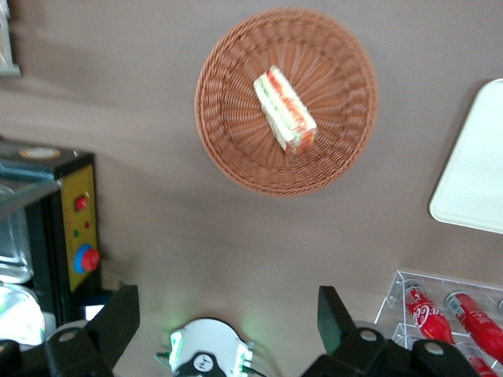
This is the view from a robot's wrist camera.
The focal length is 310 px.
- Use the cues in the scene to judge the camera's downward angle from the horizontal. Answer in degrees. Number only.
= 70
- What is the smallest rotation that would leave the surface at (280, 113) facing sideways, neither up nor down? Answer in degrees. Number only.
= 40
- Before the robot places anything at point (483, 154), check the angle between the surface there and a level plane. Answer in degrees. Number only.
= 1
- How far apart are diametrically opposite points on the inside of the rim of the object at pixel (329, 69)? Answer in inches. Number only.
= 10.8
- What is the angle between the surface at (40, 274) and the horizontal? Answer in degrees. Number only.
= 11
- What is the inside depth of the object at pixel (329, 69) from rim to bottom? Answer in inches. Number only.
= 1.9
